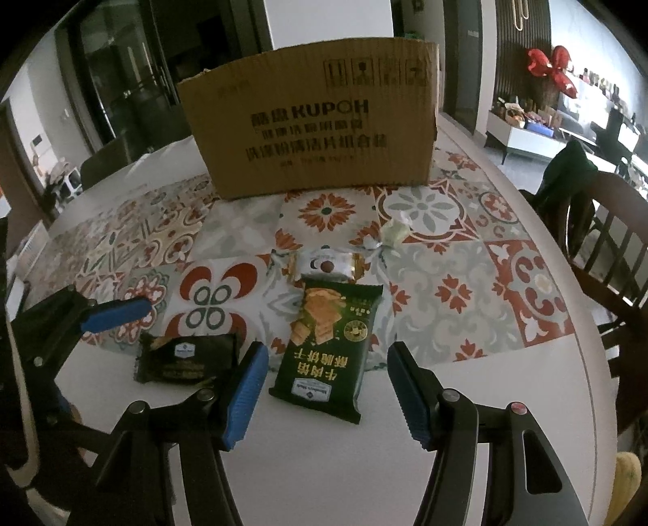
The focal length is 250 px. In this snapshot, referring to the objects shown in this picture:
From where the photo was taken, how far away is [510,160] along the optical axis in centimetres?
162.9

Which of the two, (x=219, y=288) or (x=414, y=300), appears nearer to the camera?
(x=414, y=300)

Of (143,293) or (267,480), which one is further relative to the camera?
(143,293)

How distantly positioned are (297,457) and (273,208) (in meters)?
0.217

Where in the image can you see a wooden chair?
(611,301)

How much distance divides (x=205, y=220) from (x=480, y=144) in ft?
8.324

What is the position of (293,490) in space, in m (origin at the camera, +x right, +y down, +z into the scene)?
(-0.019, 0.114, 0.098)

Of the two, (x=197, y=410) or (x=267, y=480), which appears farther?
(x=267, y=480)

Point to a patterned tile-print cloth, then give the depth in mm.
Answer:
[442, 259], 178 mm

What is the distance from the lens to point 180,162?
15.77 inches

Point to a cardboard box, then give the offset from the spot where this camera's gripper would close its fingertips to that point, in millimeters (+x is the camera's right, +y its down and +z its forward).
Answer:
[312, 126], offset (-15, -169, 58)

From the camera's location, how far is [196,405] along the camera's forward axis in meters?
0.067

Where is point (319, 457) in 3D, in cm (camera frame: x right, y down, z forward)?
(-0.4, 9.6, 10.9)

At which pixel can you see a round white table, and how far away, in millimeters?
(506, 384), 114 millimeters

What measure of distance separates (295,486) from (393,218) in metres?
0.212

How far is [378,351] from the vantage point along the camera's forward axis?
143mm

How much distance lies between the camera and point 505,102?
4.224 ft

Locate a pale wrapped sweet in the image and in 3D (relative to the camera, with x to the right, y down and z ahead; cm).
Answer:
(393, 235), at (5.0, -3.3, 18.4)

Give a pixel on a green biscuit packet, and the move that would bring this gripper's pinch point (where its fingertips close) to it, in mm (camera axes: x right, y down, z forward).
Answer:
(332, 344), offset (2, 0, 7)

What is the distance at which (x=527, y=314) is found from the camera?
0.138 m

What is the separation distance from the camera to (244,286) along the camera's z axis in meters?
0.185

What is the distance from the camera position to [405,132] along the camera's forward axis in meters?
0.184
